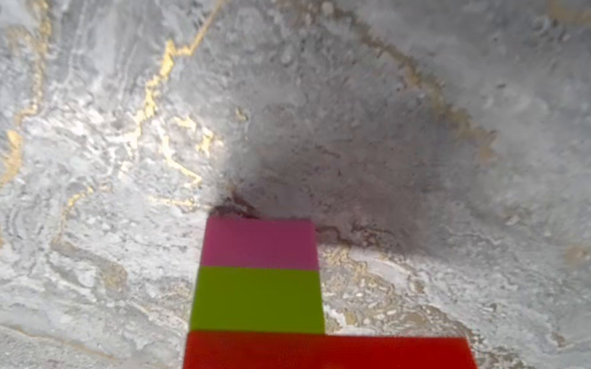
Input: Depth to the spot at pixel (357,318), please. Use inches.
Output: 6 in.
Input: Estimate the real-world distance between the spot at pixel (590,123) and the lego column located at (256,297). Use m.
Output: 0.08 m.
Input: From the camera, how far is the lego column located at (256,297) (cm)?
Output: 9 cm.
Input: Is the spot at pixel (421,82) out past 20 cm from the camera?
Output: Nope.
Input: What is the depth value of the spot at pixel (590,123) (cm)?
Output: 11 cm.
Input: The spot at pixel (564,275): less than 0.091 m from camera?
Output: Nope.
